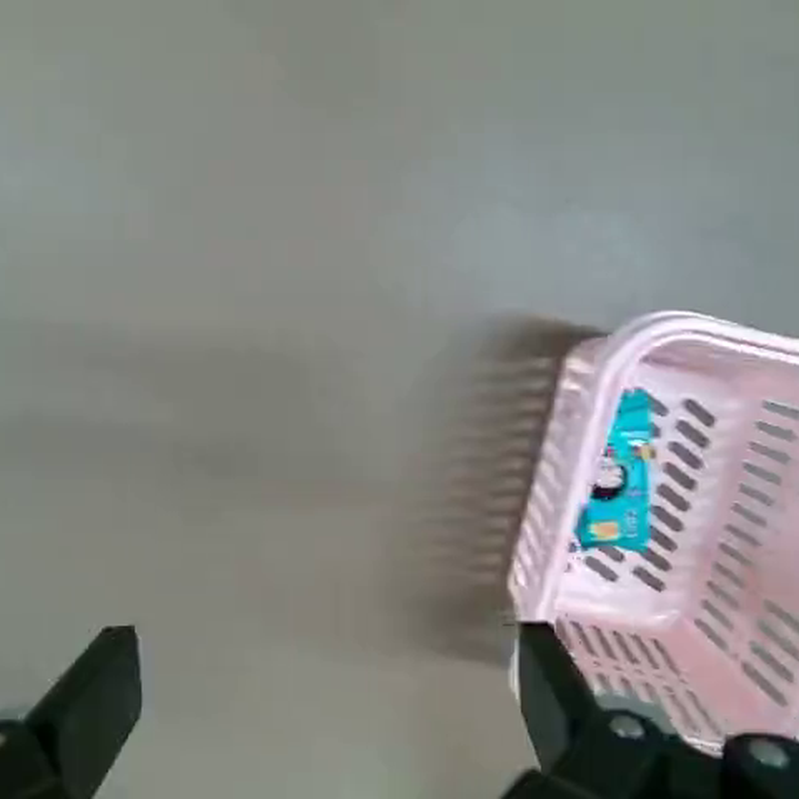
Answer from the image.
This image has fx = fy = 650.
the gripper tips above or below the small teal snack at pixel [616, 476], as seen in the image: below
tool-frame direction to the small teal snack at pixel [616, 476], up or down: down
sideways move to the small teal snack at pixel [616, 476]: right 0.195 m
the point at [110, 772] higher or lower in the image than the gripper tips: lower
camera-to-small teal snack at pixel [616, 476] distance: 0.490 m
